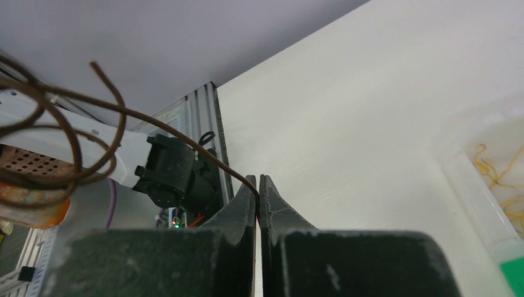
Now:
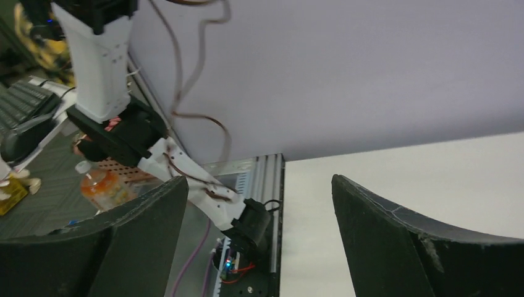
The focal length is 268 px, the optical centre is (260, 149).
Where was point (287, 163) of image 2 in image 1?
[218, 89]
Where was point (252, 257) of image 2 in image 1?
[195, 207]
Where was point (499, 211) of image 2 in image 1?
[473, 36]
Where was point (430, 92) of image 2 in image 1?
out of view
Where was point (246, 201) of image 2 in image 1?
[150, 139]
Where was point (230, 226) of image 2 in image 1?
[136, 178]
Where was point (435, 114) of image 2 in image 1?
out of view
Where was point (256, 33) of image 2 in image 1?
out of view
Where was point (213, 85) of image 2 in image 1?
[77, 18]
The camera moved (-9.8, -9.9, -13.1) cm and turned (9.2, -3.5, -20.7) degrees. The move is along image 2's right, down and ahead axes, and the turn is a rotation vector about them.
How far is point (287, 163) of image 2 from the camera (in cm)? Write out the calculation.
Same point in image 1: (218, 89)
Lens distortion: small
Corrected for the turn = (218, 89) rotated by (-9.2, 3.5, 20.7) degrees = (251, 125)
Disparity in y = 125 - 163 = -38 px
Pixels from centre = 125 - 149 = -24 px
Depth = (focal length · move down - pixels from centre · move ahead) / disparity = (268 · (-9.9) - (-24) · (-13.1)) / (-38) = (-2653.2 - 314.4) / (-38) = -2967.6 / (-38) = 78.1 cm
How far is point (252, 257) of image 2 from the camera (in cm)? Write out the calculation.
Same point in image 1: (195, 207)
Lens distortion: small
Corrected for the turn = (195, 207) rotated by (-9.2, 3.5, 20.7) degrees = (185, 227)
Disparity in x = 185 - 252 = -67 px
Pixels from centre = 185 - 260 = -75 px
Depth = (focal length · move right - pixels from centre · move ahead) / disparity = (268 · (-9.8) - (-75) · (-13.1)) / (-67) = (-2626.4 - 982.5) / (-67) = -3608.9 / (-67) = 53.9 cm
